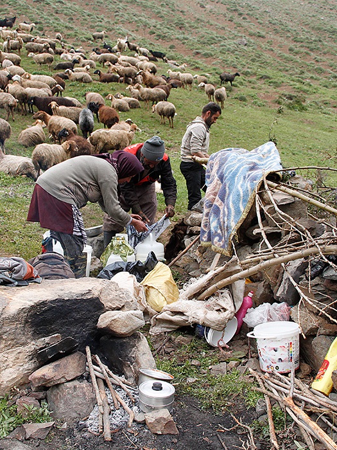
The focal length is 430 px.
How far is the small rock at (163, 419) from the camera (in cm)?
306.8
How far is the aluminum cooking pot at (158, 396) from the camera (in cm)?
322.3
